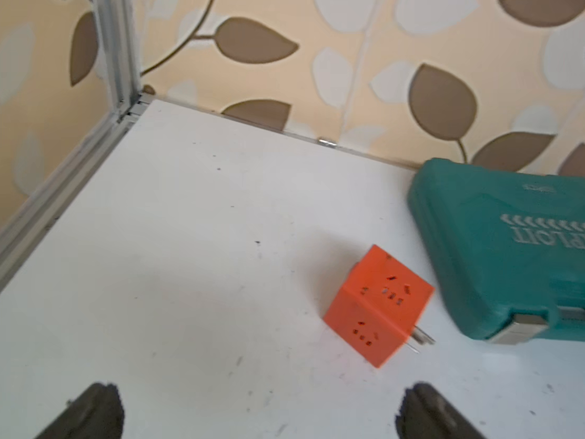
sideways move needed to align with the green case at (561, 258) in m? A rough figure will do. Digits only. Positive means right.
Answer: 0.29
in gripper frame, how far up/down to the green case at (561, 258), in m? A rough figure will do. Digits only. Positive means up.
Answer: -0.11
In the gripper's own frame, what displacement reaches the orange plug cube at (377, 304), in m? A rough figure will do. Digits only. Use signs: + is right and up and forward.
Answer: 0.09, -0.10, 0.15
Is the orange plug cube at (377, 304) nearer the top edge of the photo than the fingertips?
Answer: yes
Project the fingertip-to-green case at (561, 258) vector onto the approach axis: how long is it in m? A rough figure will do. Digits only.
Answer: 0.22
